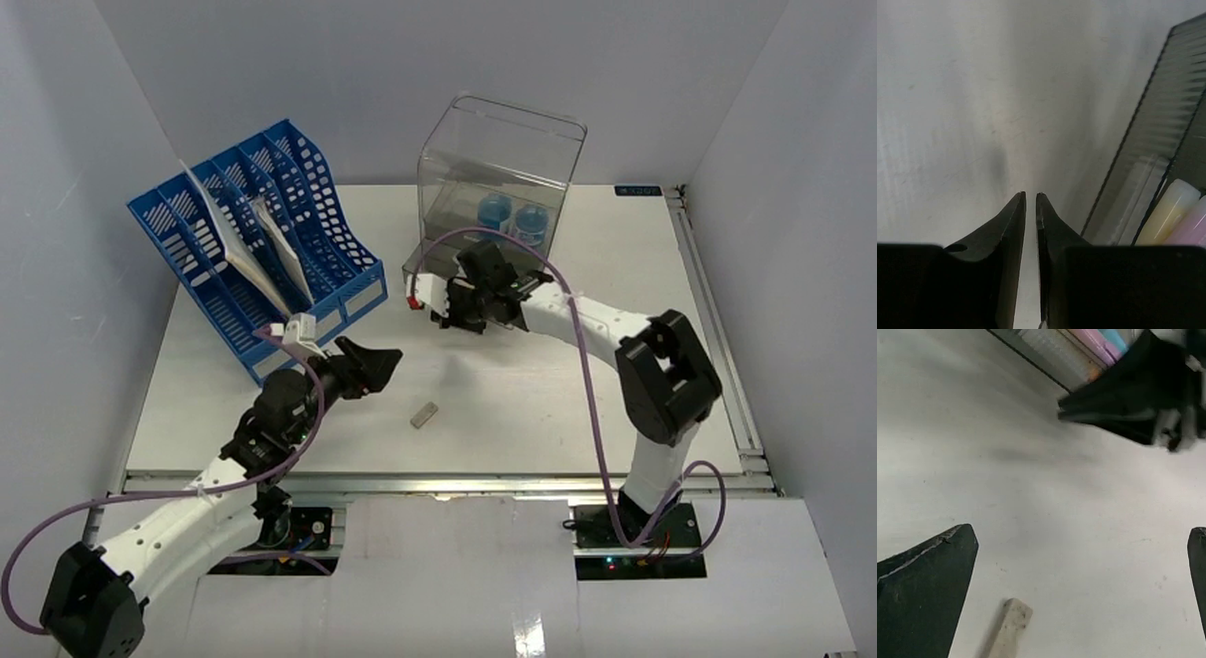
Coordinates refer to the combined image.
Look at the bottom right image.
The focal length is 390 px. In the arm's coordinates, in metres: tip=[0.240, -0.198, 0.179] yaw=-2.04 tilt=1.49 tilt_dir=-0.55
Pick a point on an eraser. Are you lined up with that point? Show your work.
Eraser: at (1004, 638)
Where the gripper would land if it went straight down: (902, 614)
Offset right in the image ≈ 0.071 m
Offset up in the image ≈ -0.005 m
Image right, in the arm's axes = (cos(yaw), sin(yaw)) = (cos(-2.04), sin(-2.04)) = (-0.452, -0.892)
Image up, in the arm's axes = (-sin(yaw), cos(yaw)) = (0.892, -0.452)
Move = offset right × image right + offset up × image up = 0.071 × (-0.452, -0.892) + (-0.005) × (0.892, -0.452) = (-0.037, -0.061) m
New position = tip + move = (0.240, -0.198) + (-0.037, -0.061) = (0.203, -0.259) m
Distance to move = √((-0.037)² + (-0.061)²) = 0.071 m
Lined up (within 0.02 m)? 0.071 ≥ 0.02, so no
